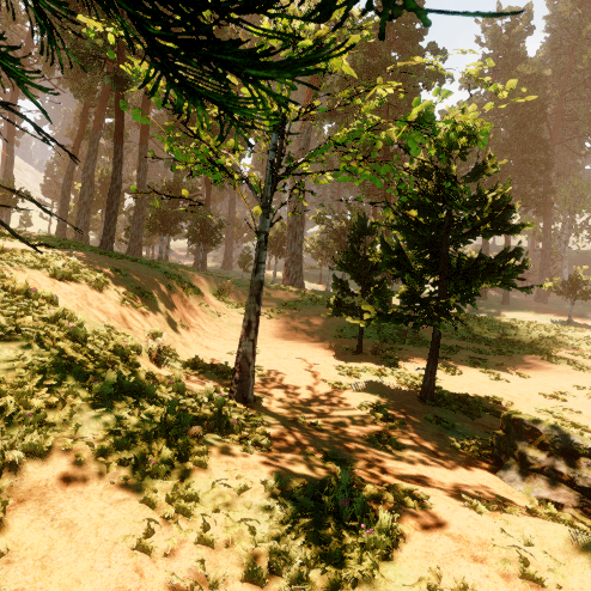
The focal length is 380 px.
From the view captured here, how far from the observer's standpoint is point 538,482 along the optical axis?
7.81 meters

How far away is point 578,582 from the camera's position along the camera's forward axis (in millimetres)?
4682

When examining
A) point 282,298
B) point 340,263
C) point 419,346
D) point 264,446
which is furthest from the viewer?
point 282,298

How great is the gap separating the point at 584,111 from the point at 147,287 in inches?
2294

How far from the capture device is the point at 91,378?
262 inches

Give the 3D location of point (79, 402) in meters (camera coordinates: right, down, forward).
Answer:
(-3.45, 1.68, 5.98)

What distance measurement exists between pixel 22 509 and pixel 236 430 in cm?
372

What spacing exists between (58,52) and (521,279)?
11846 mm

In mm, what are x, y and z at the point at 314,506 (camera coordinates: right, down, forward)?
(217, 2804, 5431)

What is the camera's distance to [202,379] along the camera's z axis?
11313 millimetres

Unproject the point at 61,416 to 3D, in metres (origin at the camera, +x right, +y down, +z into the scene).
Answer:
(-3.54, 1.81, 5.68)

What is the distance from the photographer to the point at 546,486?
7690 millimetres

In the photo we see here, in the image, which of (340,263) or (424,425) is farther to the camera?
(340,263)

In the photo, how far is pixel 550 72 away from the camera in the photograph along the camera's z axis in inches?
1914

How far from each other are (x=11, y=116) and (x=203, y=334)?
35460 millimetres

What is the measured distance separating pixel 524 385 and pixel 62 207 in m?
35.1

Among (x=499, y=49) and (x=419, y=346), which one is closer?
(x=419, y=346)

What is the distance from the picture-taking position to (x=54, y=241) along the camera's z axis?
16690 mm

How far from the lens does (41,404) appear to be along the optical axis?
17.9 ft

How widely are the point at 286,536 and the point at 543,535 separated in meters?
3.19

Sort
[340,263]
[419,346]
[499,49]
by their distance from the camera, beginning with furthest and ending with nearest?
[499,49], [419,346], [340,263]

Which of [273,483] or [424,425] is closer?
[273,483]

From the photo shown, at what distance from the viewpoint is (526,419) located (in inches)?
327
